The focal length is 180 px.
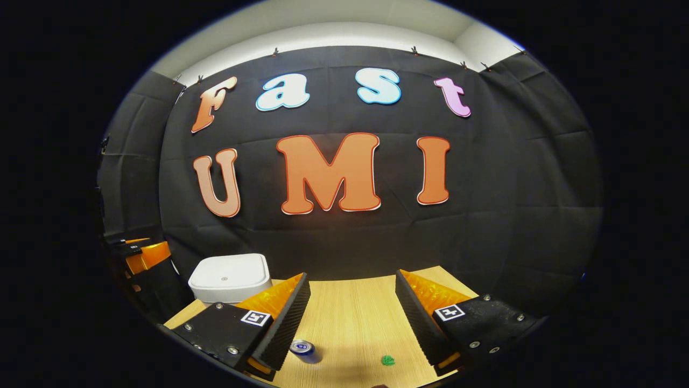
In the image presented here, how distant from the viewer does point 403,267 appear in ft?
2.394

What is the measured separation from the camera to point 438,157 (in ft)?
2.220

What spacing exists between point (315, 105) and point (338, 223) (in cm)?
55.2

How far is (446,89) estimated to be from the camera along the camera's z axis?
646 mm

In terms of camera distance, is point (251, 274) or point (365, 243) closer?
point (251, 274)

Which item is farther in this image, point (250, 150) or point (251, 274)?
point (250, 150)

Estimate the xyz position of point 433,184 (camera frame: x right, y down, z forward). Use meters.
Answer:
(0.382, -0.074, 0.686)

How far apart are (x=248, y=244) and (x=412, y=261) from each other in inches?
29.62

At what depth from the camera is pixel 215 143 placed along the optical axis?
56.5 cm

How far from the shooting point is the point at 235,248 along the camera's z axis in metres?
0.632

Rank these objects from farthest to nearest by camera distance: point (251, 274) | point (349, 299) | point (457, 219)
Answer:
point (457, 219), point (349, 299), point (251, 274)

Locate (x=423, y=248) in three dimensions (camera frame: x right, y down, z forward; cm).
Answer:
(36.6, 26.4, 72.6)

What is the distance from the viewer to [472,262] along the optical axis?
0.764 m

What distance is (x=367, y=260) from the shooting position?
0.708 metres

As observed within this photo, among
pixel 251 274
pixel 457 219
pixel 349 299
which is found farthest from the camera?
pixel 457 219

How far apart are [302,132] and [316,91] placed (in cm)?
22.9

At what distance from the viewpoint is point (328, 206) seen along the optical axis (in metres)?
0.646

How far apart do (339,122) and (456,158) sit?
57.2cm

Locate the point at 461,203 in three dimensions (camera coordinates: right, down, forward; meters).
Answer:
(0.572, 0.025, 0.723)

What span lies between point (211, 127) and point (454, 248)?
4.504ft

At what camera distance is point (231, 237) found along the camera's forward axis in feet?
2.033

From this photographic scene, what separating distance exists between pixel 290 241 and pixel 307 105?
642 millimetres
